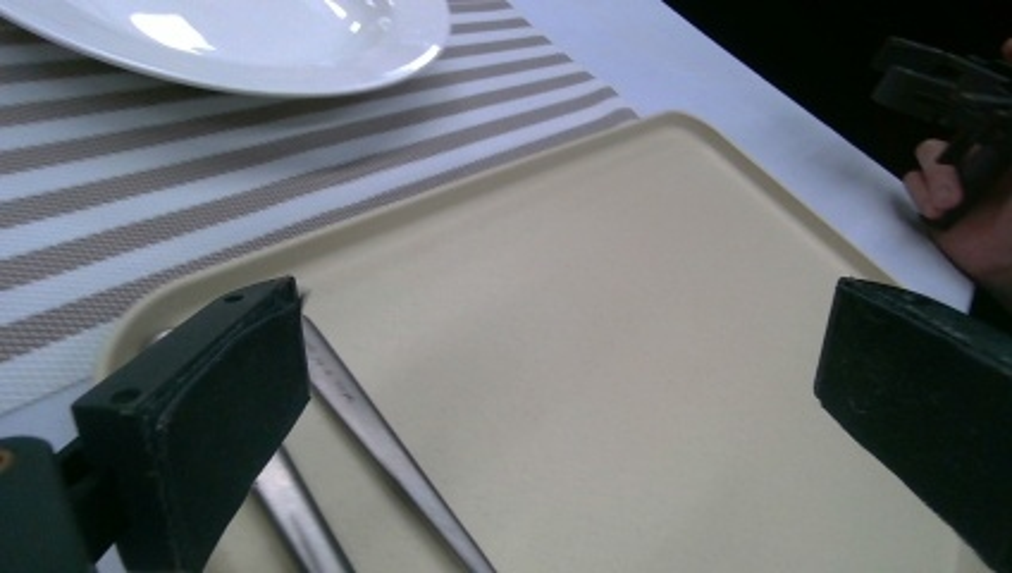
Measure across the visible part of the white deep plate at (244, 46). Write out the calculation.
Physical size: about 14.3 cm
Edges: (72, 47), (440, 47)
Apparent size = 440 - 72 = 368 px
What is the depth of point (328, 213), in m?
0.210
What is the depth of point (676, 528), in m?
0.180
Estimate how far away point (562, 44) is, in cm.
39.7
